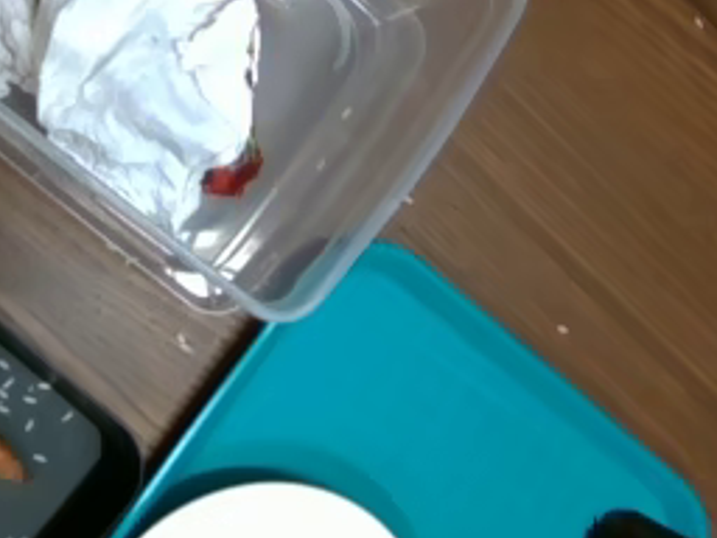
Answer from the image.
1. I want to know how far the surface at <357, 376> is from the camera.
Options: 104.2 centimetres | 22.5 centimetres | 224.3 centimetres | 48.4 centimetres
48.4 centimetres
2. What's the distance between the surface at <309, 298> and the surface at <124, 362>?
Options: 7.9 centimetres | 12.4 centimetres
12.4 centimetres
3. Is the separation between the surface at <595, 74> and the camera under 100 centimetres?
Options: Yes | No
Yes
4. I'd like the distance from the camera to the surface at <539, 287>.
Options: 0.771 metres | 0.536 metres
0.536 metres
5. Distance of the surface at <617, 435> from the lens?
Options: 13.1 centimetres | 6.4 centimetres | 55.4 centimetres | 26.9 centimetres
55.4 centimetres
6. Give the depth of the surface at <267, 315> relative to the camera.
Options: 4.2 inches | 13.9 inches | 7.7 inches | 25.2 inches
13.9 inches
